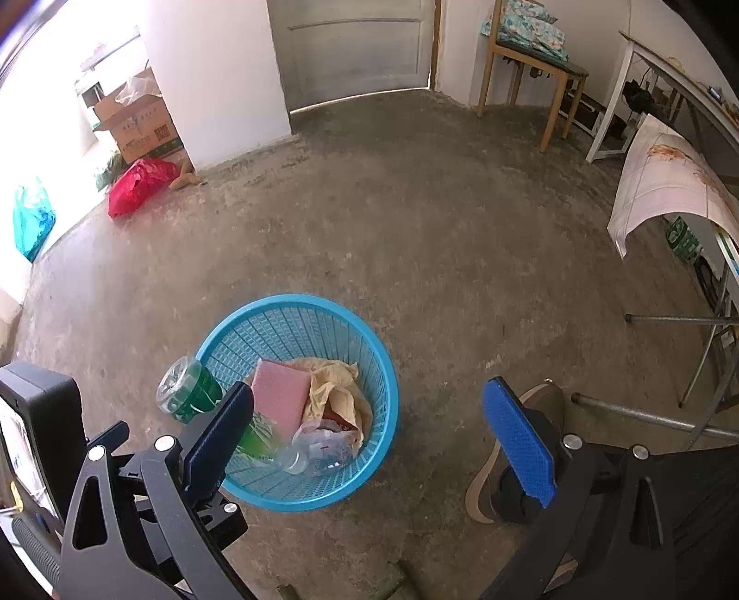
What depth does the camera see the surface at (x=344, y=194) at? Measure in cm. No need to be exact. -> 73 centimetres from the camera.
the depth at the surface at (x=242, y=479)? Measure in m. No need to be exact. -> About 0.25 metres from the camera.
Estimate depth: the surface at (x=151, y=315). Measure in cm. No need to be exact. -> Around 56 centimetres.
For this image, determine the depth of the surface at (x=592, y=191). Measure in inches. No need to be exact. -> Maybe 31 inches.
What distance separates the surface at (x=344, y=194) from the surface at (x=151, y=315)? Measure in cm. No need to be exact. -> About 60 centimetres, straight-line.
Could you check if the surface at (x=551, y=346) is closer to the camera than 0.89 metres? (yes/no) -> yes
